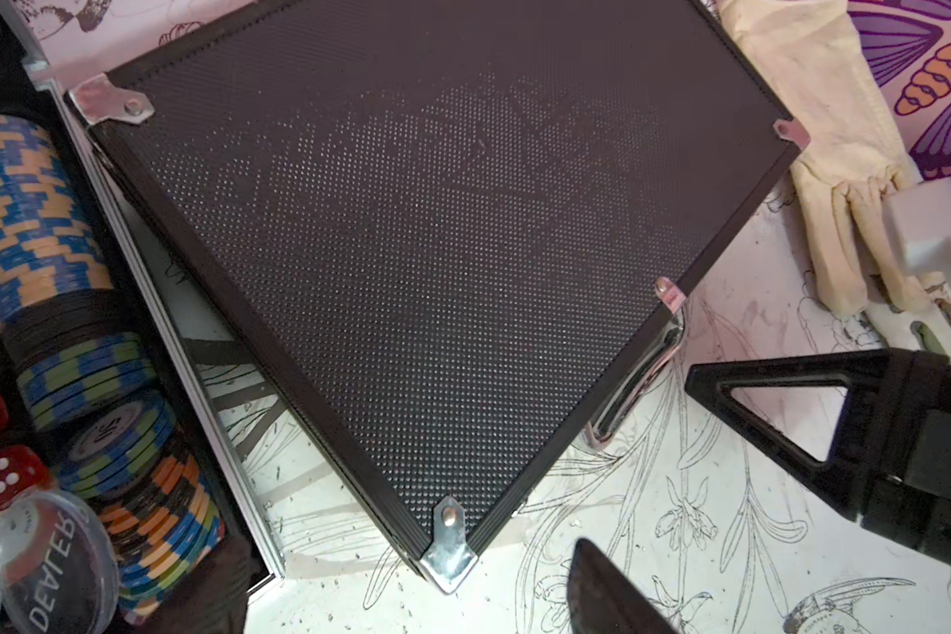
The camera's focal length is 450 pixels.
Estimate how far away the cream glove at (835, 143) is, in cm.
32.9
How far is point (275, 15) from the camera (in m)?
0.178
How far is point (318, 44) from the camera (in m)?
0.180
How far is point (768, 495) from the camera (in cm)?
26.3
